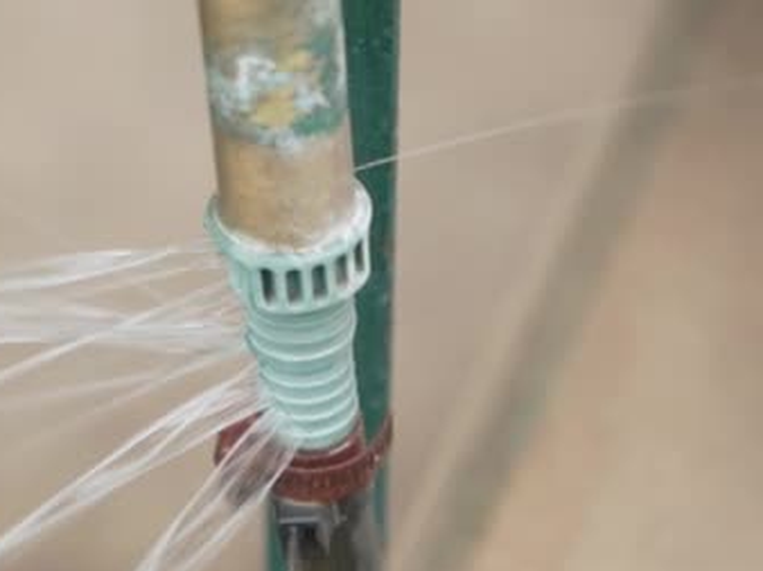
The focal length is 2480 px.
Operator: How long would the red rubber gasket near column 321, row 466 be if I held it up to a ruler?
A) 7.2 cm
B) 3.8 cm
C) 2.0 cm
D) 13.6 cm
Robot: B
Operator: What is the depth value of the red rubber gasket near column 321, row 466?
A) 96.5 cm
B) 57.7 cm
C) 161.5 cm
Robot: B
